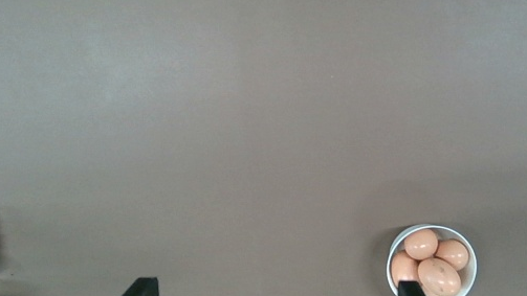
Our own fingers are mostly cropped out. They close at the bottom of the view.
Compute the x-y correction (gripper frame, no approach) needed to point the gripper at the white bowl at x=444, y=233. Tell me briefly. Shift 20.0 cm to the right and 11.1 cm down.
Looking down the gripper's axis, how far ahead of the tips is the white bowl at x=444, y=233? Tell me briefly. Close to 37.7 cm.
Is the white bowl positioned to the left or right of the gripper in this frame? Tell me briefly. Right, I think.
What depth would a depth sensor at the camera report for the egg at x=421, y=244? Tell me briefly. Approximately 53.1 cm.
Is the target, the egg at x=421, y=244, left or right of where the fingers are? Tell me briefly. Pretty sure it's right.
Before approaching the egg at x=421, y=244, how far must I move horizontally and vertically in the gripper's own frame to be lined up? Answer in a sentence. It's 16.3 cm to the right and 11.7 cm down in the gripper's frame.
